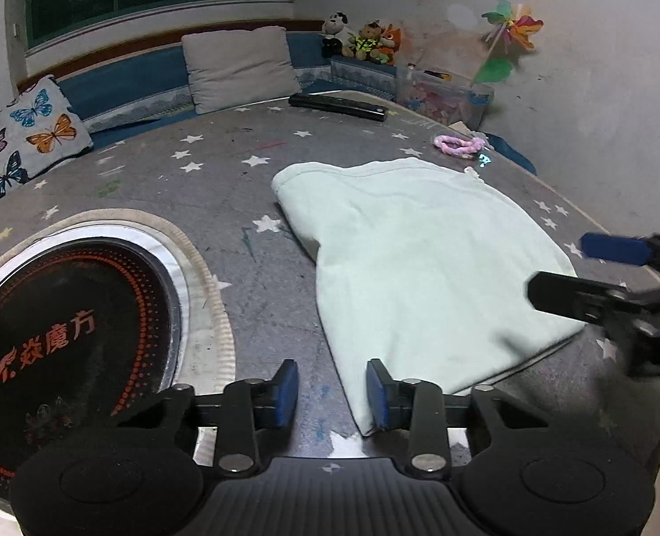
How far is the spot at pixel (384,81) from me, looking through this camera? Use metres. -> 1.555
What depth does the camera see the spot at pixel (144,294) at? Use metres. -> 0.207
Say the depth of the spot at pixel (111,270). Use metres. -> 0.220
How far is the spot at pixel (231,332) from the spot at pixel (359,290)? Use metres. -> 0.080
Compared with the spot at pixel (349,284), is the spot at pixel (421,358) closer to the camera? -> Yes.
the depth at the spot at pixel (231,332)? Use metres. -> 0.188
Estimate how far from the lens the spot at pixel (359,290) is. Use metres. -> 0.195
